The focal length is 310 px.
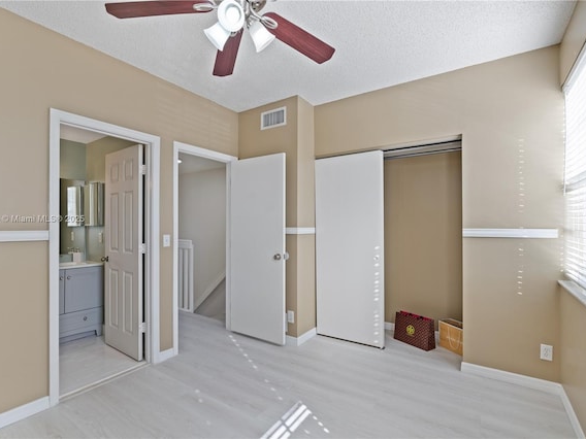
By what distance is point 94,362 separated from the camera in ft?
8.85

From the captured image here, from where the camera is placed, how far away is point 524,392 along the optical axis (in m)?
2.33

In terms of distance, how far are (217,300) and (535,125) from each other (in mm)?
3981

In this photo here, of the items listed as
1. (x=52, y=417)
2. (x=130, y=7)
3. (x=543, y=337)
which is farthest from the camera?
(x=543, y=337)

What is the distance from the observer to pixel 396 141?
9.85 feet

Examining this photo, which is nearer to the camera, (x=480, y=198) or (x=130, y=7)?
(x=130, y=7)

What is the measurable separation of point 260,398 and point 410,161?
2769mm

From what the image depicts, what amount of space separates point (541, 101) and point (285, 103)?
2167mm

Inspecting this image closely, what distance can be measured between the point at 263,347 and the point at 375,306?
1.18m

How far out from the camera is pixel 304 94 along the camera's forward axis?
125 inches

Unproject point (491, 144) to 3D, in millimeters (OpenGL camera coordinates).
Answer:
(1591, 601, -2558)

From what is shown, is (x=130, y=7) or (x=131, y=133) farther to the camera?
(x=131, y=133)

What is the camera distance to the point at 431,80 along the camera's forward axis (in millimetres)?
2825

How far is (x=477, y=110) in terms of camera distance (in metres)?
2.63

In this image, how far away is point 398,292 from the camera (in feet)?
11.7

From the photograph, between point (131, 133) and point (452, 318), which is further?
point (452, 318)

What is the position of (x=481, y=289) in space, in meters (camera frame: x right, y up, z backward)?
(1.52, -0.56, -2.57)

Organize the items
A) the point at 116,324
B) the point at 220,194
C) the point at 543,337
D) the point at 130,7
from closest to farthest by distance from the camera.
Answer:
the point at 130,7, the point at 543,337, the point at 116,324, the point at 220,194

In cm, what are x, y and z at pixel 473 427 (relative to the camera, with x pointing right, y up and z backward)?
(109, -126, -193)

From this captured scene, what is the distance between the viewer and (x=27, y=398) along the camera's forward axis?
76.2 inches

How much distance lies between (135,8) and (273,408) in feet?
7.84

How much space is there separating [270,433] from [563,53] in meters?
3.19

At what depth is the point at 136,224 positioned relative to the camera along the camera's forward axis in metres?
2.74
